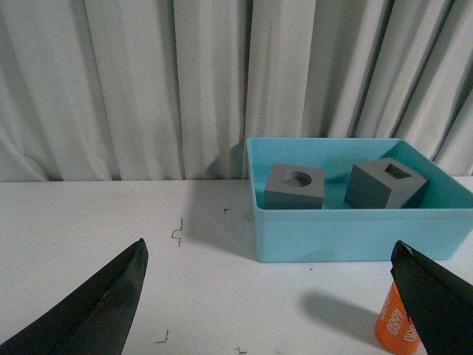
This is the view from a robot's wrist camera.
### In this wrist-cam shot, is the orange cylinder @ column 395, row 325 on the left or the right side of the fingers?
Right.

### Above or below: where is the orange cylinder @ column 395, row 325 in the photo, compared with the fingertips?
Below.

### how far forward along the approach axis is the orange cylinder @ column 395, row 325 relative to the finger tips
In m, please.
0.112 metres.

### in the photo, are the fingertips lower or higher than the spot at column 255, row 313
Higher.

